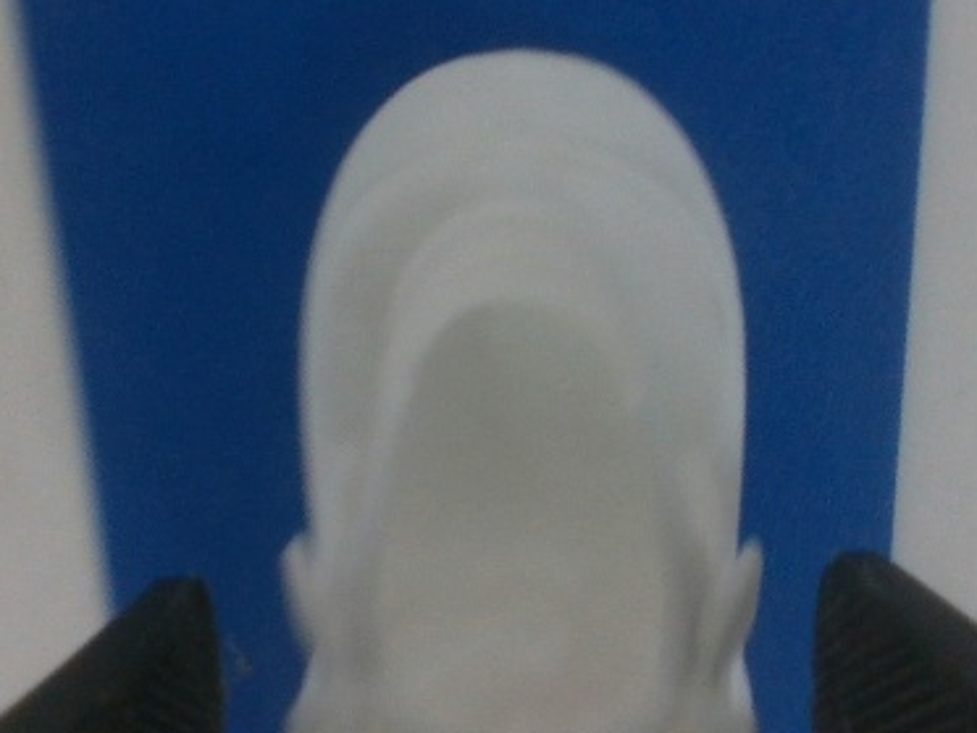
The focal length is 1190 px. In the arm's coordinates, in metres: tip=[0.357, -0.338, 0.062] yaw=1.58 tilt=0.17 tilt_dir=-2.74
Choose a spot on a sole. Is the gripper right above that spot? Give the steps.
Sole: pixel (523, 482)
Going straight down, the gripper lands at: (534, 518)
Offset right in the image ≈ -0.001 m
Offset up in the image ≈ 0.006 m
Image right, in the arm's axes = (cos(yaw), sin(yaw)) = (cos(1.58), sin(1.58)) = (-0.009, 1.000)
Image up, in the arm's axes = (-sin(yaw), cos(yaw)) = (-1.000, -0.009)
Move = offset right * image right + offset up * image up = -0.001 * (-0.009, 1.000) + 0.006 * (-1.000, -0.009) = (-0.006, -0.001) m
New position = tip + move = (0.357, -0.338) + (-0.006, -0.001) = (0.351, -0.339) m
Distance to move = sqrt((-0.006)^2 + (-0.001)^2) = 0.006 m
Lined up (within 0.02 m)? 0.006 < 0.02, so yes
